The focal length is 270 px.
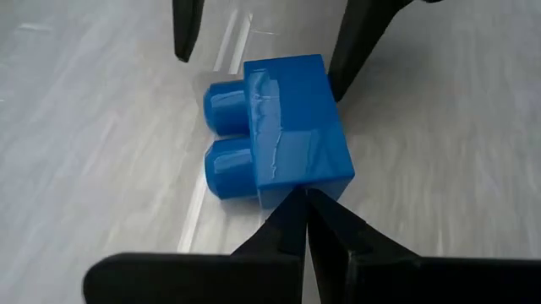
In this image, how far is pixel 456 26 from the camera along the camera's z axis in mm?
189

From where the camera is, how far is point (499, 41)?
0.600 ft

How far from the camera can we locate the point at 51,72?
0.162 metres

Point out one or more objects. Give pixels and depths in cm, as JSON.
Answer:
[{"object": "blue block", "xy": [275, 131], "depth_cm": 10.6}]

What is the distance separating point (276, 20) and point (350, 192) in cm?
12.8

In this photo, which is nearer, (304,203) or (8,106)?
(304,203)

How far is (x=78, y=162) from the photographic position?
0.136 metres

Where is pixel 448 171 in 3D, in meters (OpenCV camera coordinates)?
(0.090, 0.009, 0.139)

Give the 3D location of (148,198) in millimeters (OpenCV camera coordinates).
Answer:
(-59, 20, 128)

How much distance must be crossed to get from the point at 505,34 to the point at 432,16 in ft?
0.162

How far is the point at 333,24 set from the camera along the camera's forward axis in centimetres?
18.6

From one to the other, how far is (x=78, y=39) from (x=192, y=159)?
0.121 meters

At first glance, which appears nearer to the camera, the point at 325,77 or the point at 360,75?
the point at 325,77

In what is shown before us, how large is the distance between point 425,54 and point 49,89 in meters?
0.230

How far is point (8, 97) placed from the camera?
0.153 m

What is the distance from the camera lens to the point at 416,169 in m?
0.139

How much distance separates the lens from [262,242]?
0.064 meters

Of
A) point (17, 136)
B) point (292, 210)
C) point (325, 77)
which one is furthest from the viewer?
point (17, 136)
